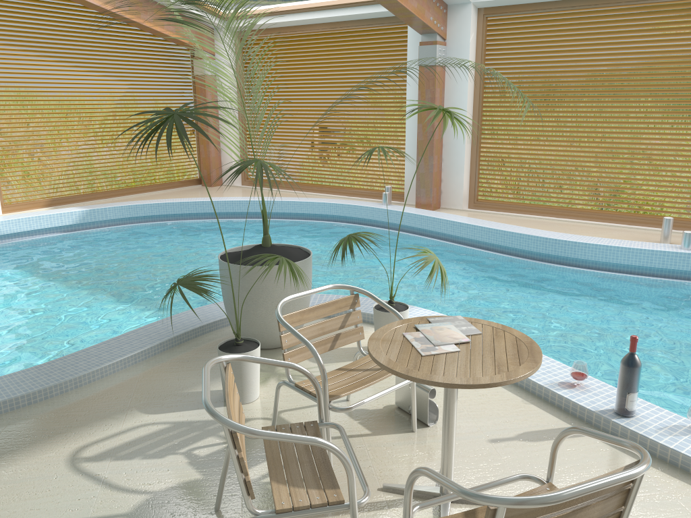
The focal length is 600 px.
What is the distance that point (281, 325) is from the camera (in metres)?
2.91

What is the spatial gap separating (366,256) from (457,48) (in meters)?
3.63

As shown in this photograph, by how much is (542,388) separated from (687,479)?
35.0 inches

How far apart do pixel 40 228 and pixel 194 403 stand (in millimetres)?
6664

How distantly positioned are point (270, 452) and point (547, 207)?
756 cm

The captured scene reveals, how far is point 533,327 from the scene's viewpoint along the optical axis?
5294 millimetres

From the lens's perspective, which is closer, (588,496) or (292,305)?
(588,496)

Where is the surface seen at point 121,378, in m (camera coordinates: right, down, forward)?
(-1.42, 0.76, 3.78)

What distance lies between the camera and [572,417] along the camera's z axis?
10.8ft

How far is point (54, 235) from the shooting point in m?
9.03

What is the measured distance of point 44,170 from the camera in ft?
53.0

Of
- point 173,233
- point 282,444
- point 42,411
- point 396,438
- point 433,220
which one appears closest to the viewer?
point 282,444

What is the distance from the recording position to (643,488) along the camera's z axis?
8.82 feet

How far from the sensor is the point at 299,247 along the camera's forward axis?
4.45 metres

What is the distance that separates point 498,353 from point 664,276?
5.30m

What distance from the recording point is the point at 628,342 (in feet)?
16.2

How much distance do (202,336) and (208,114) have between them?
208 cm

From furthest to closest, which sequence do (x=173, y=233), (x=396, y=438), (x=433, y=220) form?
(x=173, y=233), (x=433, y=220), (x=396, y=438)

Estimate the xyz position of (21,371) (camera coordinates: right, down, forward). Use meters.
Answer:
(-2.01, 0.70, 3.71)

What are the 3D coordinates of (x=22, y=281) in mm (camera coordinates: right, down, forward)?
(-3632, 254, 6731)

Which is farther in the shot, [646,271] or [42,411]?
[646,271]

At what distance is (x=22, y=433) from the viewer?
3163 millimetres

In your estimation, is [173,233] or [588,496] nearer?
[588,496]
